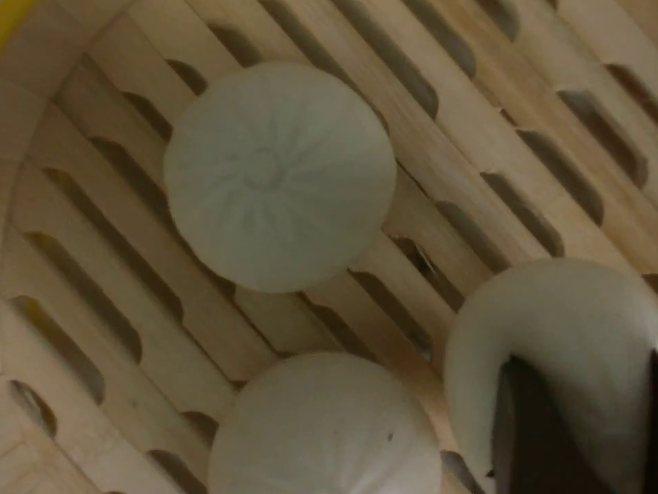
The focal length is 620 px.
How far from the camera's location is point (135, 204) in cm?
16.3

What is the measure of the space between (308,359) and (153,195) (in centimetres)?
6.0

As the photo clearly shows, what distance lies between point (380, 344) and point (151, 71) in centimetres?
9.2

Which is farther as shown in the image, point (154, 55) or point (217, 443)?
point (154, 55)

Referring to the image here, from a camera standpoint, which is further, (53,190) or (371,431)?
(53,190)

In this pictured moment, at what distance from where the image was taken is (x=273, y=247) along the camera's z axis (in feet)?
0.446

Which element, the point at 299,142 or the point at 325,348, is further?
the point at 325,348

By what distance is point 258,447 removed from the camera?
0.129 m

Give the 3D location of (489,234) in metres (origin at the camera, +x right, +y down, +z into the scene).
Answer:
(0.042, -0.003, 0.163)

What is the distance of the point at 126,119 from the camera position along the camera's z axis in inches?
6.43

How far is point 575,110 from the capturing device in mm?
164

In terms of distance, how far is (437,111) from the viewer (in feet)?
0.543

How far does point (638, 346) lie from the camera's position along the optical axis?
10.1 cm

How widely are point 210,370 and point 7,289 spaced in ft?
0.182

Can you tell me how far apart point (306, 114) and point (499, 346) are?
64 millimetres

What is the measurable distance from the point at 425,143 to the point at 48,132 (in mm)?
98

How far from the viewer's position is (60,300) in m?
0.162

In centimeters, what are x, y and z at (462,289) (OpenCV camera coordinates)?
(3.5, 1.1, 16.1)

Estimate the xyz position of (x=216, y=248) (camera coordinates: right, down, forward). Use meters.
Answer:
(-0.025, 0.000, 0.137)

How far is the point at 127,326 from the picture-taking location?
16.3cm

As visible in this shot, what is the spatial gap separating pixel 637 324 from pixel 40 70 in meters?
0.139
